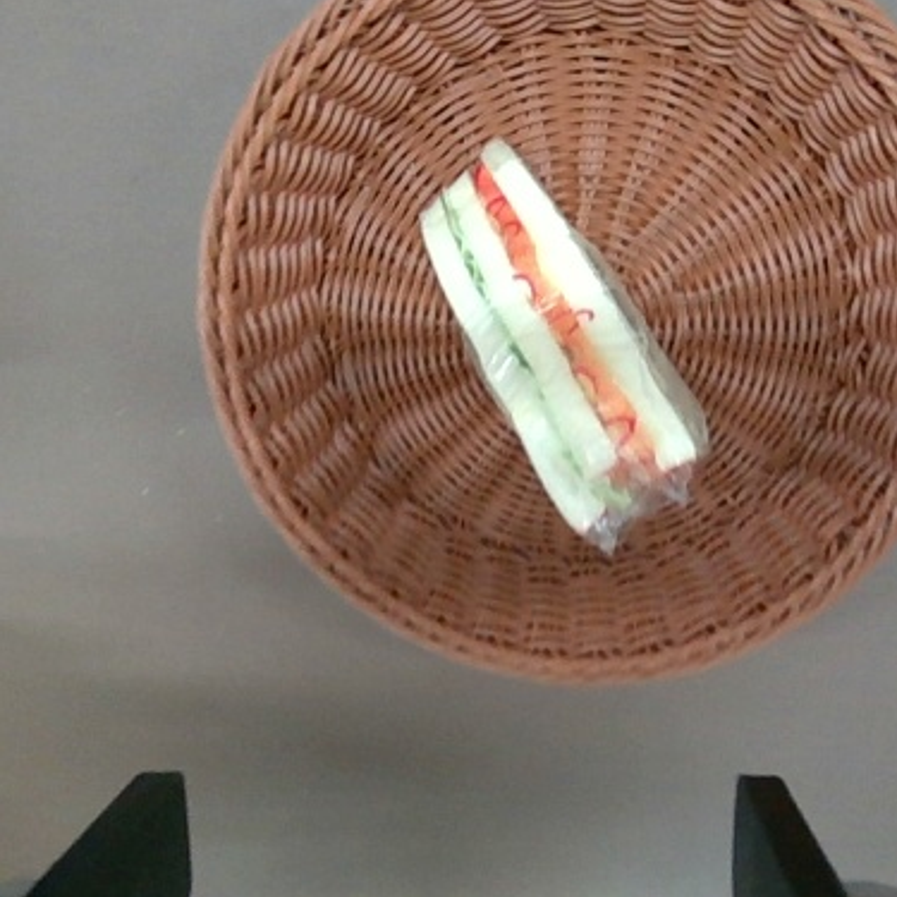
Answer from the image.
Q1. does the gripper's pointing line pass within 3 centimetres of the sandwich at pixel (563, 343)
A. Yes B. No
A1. B

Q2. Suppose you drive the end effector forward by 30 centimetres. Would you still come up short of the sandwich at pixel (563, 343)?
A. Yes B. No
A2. B

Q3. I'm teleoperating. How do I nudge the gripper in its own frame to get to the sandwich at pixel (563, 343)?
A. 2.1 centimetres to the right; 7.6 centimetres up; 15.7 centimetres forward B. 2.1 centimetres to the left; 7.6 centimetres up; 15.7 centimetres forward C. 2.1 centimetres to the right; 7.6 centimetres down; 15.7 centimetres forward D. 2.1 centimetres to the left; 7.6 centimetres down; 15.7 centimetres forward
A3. A

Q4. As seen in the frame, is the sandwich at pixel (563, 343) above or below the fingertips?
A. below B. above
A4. B

